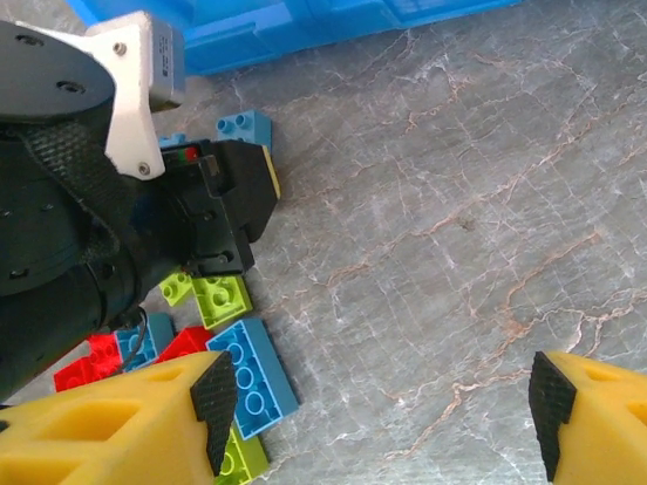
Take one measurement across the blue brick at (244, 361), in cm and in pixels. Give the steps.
Physical size ≈ 6.5 cm
Opposite edges: (228, 325), (272, 424)
Size in the image = √((272 − 228)² + (424 − 325)²) = 108 px
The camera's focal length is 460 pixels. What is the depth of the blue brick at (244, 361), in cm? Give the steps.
Depth = focal length × physical size / size in the image = 460 × 6.5 / 108 = 27.7 cm
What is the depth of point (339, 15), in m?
0.27
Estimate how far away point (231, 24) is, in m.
0.28
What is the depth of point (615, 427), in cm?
6.2
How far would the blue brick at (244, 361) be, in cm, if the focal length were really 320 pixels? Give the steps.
Depth = focal length × physical size / size in the image = 320 × 6.5 / 108 = 19.3 cm
